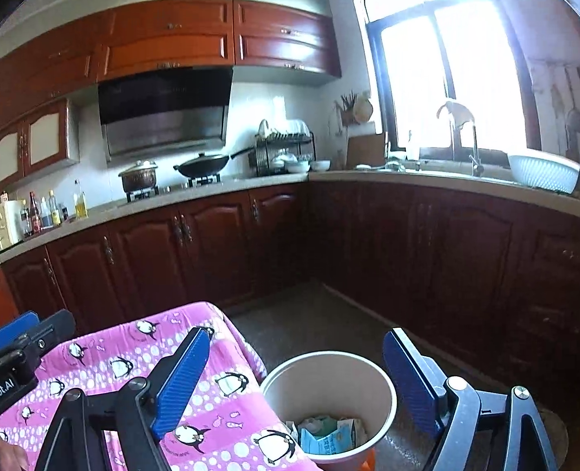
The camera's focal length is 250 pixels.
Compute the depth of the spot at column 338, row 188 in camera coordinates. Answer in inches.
53 inches

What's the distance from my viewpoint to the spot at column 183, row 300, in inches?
51 inches

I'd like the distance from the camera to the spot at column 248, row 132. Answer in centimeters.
188 centimeters

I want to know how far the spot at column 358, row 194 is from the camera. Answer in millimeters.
1220 millimeters

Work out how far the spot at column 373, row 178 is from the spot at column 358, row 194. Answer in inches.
6 inches

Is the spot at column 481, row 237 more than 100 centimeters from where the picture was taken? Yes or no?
no

